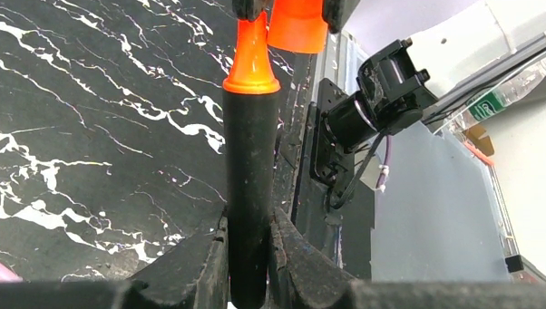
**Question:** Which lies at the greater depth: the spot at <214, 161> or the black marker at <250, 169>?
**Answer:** The spot at <214, 161>

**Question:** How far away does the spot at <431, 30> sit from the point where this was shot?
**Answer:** 43.4 centimeters

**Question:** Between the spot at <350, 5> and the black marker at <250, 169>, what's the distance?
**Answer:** 4.9 centimeters

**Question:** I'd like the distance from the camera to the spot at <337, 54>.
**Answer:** 69.2 centimeters

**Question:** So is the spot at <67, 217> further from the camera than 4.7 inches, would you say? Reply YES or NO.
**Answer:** YES

